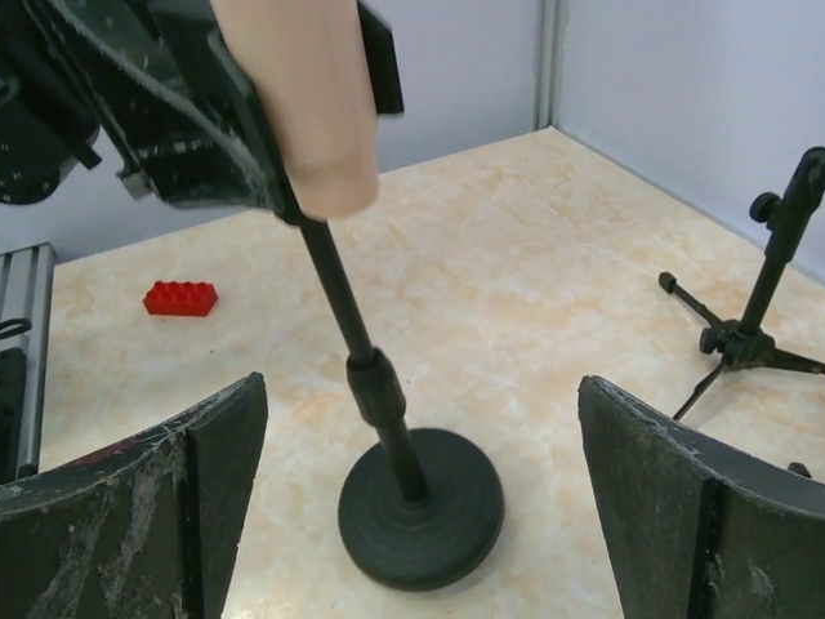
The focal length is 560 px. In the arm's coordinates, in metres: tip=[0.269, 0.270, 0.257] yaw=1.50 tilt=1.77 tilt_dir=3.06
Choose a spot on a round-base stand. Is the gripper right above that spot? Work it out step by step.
Round-base stand: at (419, 542)
Spot straight below the gripper: below the image
Gap right in the image ≈ -0.014 m
Gap up in the image ≈ 0.081 m
Image right, in the arm's axes = (cos(yaw), sin(yaw)) = (cos(1.50), sin(1.50)) = (0.071, 0.997)
Image up, in the arm's axes = (-sin(yaw), cos(yaw)) = (-0.997, 0.071)
Move = gap right × image right + gap up × image up = -0.014 × (0.071, 0.997) + 0.081 × (-0.997, 0.071) = (-0.082, -0.008) m
Goal = tip + move = (0.269, 0.270) + (-0.082, -0.008) = (0.187, 0.262) m
Distance to move = √((-0.082)² + (-0.008)²) = 0.082 m
Lined up (within 0.02 m)? 0.082 ≥ 0.02, so no
